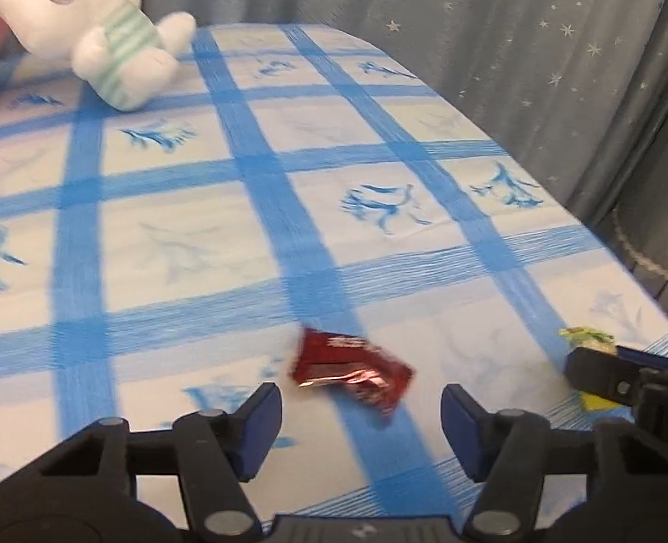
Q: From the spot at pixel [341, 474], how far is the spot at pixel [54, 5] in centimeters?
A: roughly 33 cm
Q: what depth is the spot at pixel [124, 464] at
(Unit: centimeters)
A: 8 cm from the camera.
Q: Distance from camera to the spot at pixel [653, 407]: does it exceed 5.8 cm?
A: yes
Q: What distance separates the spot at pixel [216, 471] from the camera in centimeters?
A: Its depth is about 7 cm.
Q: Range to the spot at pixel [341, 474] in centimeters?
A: About 16 cm.
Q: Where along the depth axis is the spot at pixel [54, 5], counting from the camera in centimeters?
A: Estimated at 23 cm.
